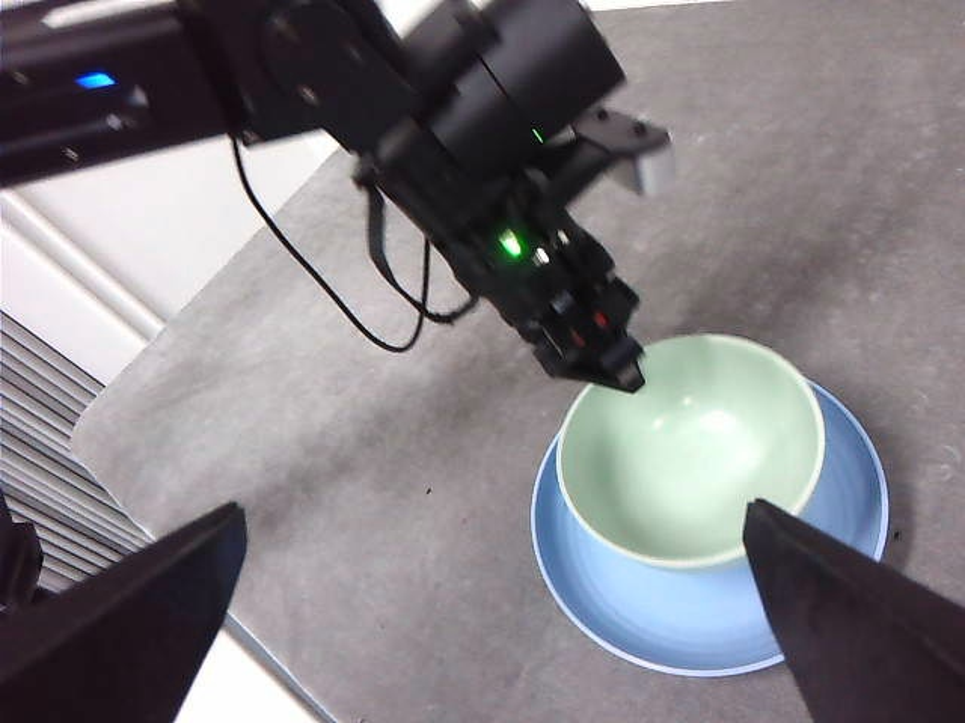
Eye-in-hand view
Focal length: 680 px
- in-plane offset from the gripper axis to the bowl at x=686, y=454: 11.3 centimetres right, 12.5 centimetres down
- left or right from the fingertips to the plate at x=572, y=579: right
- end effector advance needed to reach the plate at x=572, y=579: 22.5 centimetres
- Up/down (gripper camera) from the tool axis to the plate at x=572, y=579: down
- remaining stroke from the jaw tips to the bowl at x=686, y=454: 24.9 centimetres
